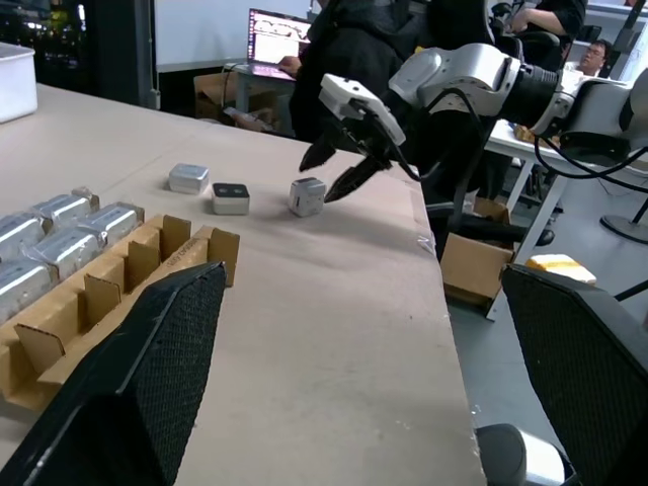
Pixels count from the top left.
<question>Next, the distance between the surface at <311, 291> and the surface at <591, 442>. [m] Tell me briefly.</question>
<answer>roughly 0.279 meters</answer>
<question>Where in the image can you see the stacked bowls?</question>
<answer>No stacked bowls in view, so I can't say.</answer>
